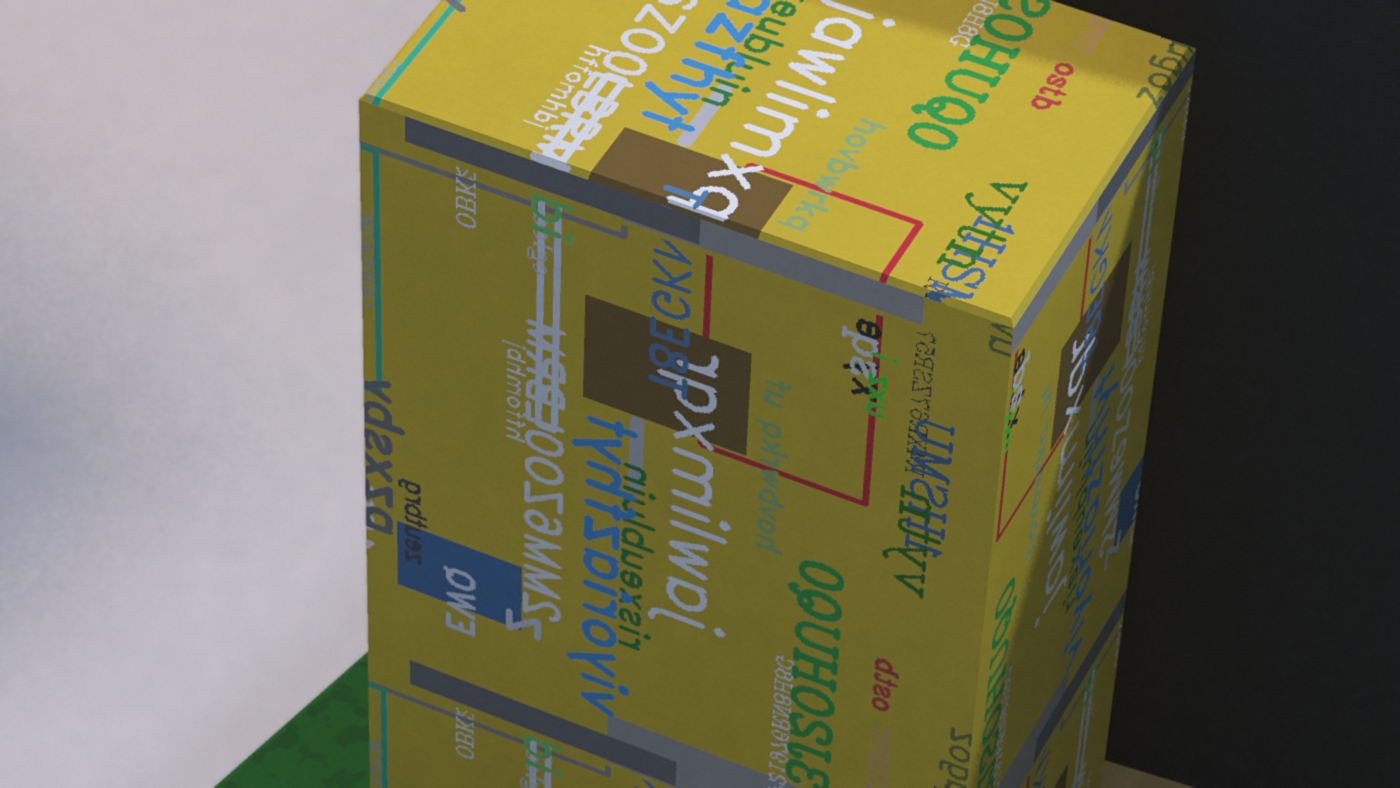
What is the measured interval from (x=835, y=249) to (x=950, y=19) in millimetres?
49

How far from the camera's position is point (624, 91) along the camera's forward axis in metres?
0.683

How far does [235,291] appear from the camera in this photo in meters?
2.048

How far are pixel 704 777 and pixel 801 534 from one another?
56 millimetres

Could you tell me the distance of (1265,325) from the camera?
749 mm

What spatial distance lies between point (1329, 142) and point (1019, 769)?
0.099 meters

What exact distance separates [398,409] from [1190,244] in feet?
0.383

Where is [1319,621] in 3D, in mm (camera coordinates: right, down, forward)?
(93, 34, 784)

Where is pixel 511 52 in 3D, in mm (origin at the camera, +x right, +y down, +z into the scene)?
(-25, -45, 688)

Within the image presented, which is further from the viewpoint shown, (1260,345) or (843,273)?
(1260,345)

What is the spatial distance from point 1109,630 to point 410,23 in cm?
142.7

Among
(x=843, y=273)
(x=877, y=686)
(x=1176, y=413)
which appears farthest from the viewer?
(x=1176, y=413)

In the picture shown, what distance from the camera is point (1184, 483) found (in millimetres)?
776

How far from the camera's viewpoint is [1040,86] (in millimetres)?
687

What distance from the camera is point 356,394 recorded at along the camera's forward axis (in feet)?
6.588

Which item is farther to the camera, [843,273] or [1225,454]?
[1225,454]

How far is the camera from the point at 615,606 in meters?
0.723

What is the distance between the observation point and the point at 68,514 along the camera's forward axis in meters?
1.957

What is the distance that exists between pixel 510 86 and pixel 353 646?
4.072 ft

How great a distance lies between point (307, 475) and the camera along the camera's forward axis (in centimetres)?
197.6

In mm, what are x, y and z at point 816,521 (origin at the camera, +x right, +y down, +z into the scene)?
(15, 17, 694)

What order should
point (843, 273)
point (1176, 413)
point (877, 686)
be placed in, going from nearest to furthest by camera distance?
point (843, 273) → point (877, 686) → point (1176, 413)
